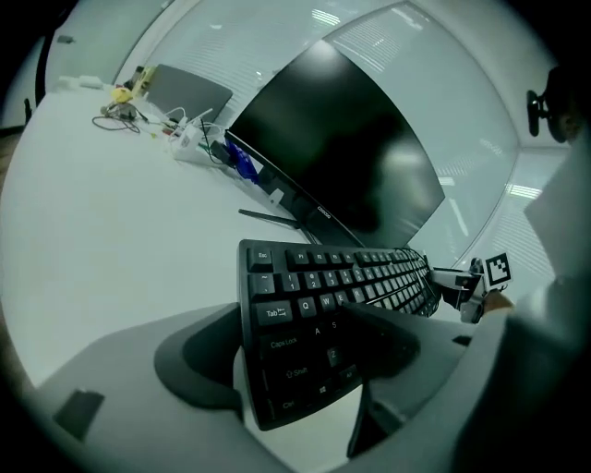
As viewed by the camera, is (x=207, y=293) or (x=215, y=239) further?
(x=215, y=239)

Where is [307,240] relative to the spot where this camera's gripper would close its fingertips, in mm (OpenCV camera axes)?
(31, -39, 324)

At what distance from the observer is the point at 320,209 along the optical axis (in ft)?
1.11

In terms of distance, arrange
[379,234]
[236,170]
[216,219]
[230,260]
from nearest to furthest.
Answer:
[230,260], [216,219], [379,234], [236,170]

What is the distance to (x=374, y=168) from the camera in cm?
30.0

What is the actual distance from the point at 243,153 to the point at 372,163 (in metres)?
0.36

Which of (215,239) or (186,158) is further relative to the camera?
(186,158)

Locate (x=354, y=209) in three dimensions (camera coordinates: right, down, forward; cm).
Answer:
(15.2, -7.0, 34.3)

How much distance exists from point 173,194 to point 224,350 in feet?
0.79

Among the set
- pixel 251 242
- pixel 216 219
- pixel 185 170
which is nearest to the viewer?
pixel 251 242

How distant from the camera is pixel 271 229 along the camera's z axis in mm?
333

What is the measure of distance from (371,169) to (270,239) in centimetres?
29.8

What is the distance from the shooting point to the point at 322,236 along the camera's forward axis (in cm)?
51.3

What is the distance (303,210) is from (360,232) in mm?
187

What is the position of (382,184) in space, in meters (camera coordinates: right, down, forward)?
(0.228, -0.135, 0.318)

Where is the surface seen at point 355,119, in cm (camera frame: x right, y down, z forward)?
(13.9, -26.8, 25.1)

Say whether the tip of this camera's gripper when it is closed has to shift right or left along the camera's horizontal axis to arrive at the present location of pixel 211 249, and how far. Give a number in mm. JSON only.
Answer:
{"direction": "left", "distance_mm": 123}

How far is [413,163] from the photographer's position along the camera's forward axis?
0.29 m

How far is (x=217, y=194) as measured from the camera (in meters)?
0.28

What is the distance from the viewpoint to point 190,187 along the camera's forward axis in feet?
0.74

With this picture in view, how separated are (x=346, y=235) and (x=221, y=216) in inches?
12.22

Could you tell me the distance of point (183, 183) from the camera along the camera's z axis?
0.711ft

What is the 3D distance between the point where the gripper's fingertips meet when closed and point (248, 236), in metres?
0.18

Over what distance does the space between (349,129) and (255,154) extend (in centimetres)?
22.1

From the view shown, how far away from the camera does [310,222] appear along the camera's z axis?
50.0 cm

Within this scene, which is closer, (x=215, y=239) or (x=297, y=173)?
(x=215, y=239)
